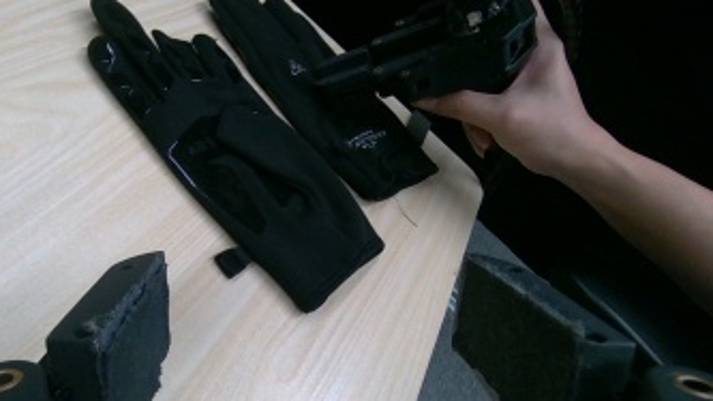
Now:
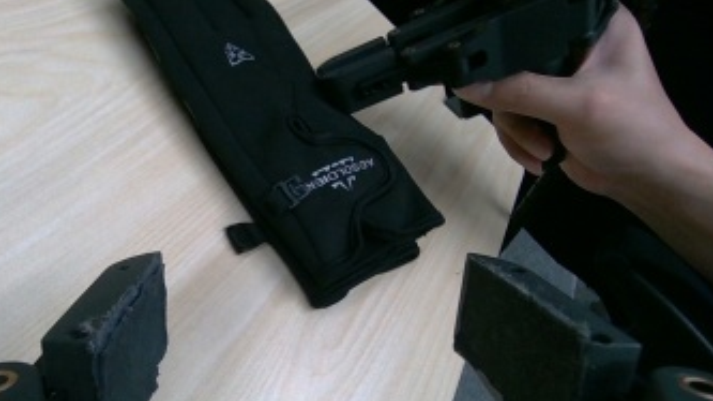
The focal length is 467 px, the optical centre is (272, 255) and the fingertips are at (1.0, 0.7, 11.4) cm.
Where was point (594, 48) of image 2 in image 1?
[521, 71]
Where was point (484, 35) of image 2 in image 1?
[427, 68]
